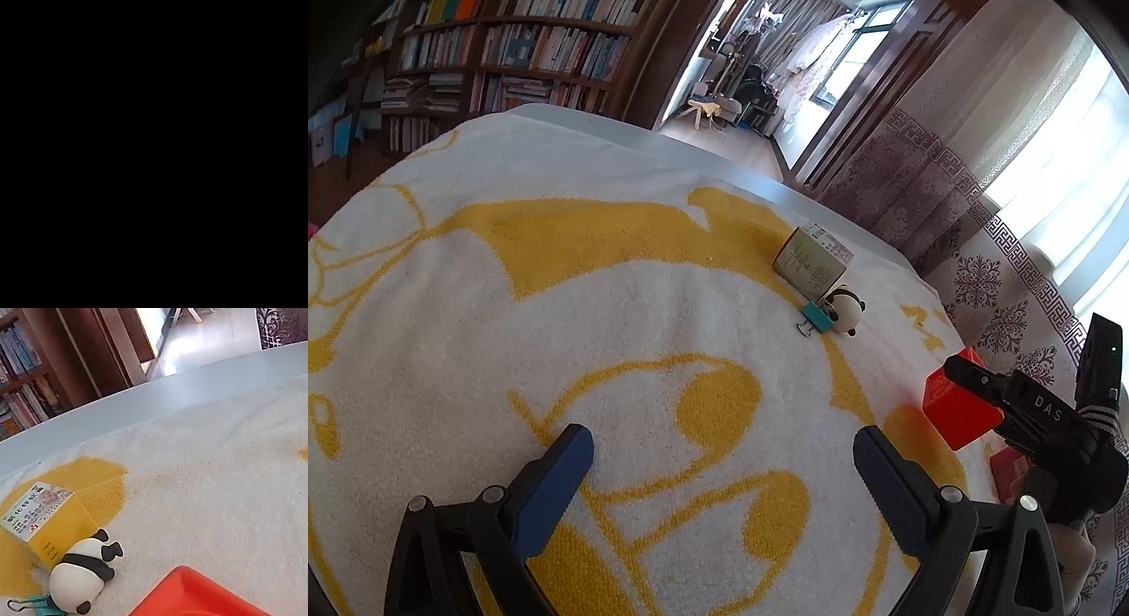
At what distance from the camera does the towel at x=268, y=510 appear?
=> 20.7 cm
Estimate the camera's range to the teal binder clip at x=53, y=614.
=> 19.8 cm
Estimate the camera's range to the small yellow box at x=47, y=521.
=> 21.1 cm
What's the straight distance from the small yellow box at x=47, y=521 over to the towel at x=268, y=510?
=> 13.3 cm
